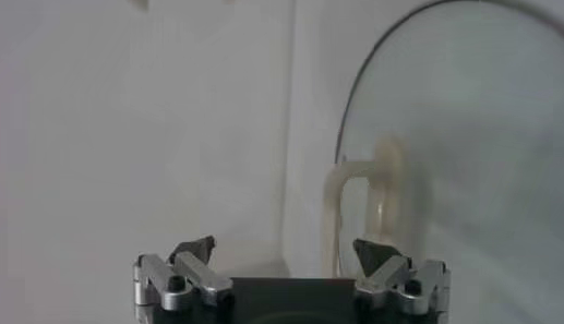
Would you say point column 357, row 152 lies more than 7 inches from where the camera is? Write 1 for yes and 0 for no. 1
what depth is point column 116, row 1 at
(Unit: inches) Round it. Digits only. 18
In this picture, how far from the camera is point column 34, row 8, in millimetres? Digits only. 441
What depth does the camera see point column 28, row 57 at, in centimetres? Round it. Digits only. 46
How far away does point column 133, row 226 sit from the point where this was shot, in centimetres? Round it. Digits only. 58
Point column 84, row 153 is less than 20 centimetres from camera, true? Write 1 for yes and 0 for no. 0
